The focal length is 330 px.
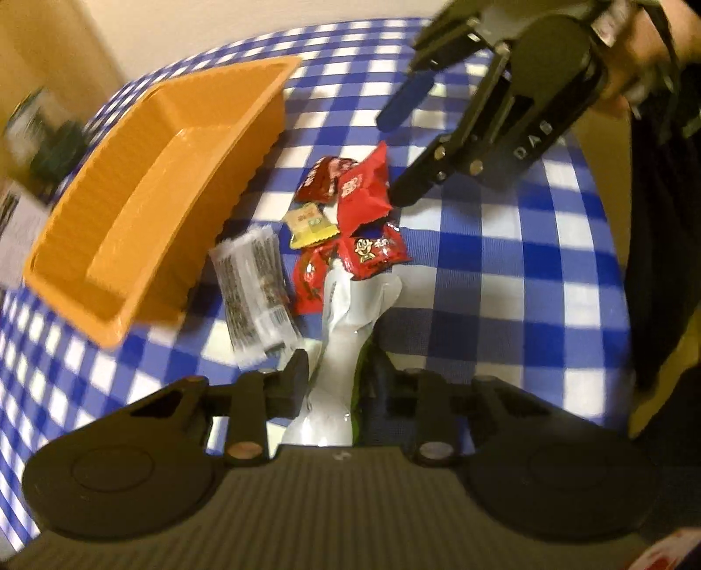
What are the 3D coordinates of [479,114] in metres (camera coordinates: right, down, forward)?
(0.060, -0.071, 0.121)

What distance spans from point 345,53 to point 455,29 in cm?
26.1

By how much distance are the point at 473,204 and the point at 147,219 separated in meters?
0.287

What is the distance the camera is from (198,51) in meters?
0.487

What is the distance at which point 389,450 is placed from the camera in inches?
2.39

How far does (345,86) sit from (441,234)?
216 mm

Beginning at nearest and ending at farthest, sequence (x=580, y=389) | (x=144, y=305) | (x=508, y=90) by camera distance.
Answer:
(x=508, y=90) < (x=580, y=389) < (x=144, y=305)

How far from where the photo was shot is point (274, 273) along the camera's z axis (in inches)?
7.63

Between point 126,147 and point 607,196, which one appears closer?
point 607,196

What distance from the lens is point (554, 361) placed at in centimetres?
15.1

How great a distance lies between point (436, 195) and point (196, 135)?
275mm

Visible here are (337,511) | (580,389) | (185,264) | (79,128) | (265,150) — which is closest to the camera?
(337,511)

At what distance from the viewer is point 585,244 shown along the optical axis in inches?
6.92

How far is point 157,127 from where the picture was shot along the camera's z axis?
12.29 inches

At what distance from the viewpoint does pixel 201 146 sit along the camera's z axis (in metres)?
0.309

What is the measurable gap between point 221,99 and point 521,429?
14.20 inches

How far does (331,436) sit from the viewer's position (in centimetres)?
13.2

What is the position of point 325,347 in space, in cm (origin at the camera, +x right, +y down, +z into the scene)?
(-0.8, 3.4, 15.5)

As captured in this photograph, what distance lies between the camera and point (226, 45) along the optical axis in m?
0.466

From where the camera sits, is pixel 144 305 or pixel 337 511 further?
pixel 144 305

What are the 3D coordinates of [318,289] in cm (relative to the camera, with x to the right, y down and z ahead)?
(-1.3, 0.7, 18.6)

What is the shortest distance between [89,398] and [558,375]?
0.336 meters

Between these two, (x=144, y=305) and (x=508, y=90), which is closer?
(x=508, y=90)
